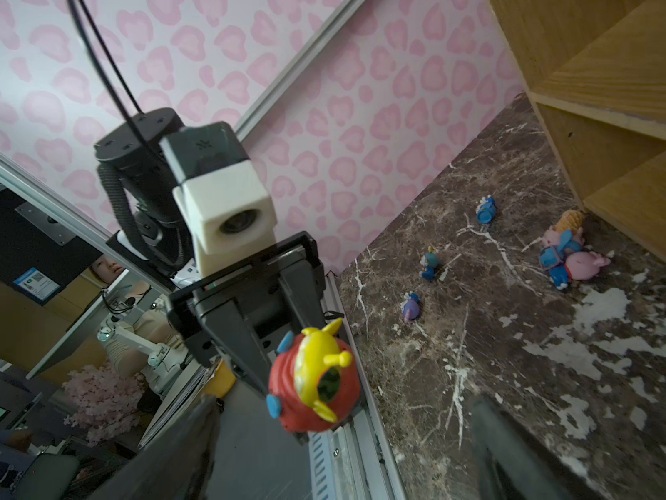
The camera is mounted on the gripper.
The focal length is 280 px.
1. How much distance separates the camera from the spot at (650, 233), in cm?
26.1 cm
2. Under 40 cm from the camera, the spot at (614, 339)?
yes
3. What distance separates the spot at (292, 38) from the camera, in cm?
60.1 cm
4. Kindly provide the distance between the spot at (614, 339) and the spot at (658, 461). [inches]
3.6 in
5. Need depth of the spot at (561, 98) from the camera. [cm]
23.9 cm
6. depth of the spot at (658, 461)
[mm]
189 mm
